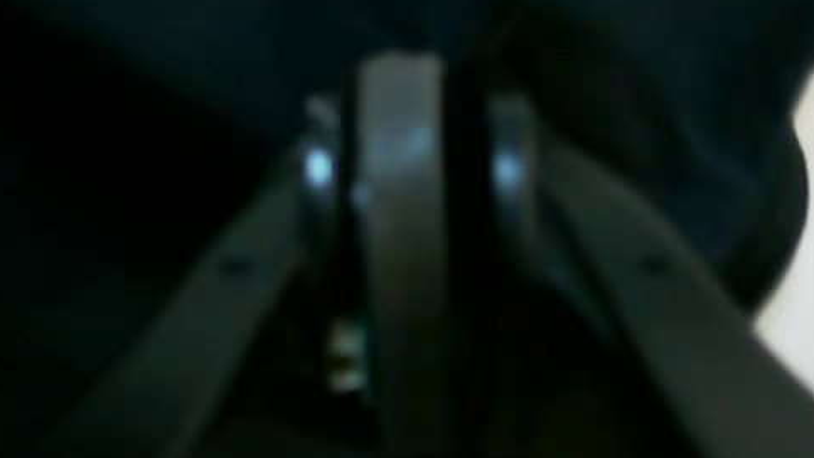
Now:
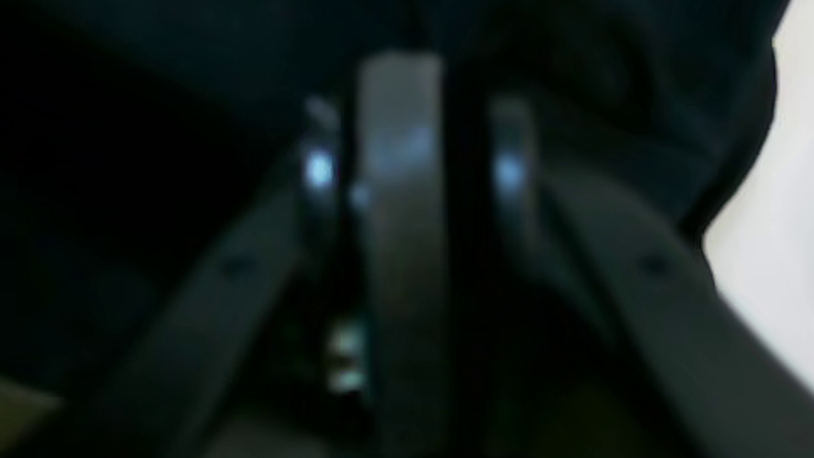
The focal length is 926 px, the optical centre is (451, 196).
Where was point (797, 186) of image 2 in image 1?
out of view
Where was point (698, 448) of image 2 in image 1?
on the gripper
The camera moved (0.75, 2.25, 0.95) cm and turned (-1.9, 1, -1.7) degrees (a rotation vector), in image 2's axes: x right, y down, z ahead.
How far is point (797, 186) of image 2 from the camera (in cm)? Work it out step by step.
In image 1: out of view, so can't triangulate
Estimated depth ≈ 23.8 cm
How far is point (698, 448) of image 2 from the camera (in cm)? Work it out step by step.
In image 1: it moves with the camera, so can't triangulate
Estimated depth ≈ 6.2 cm
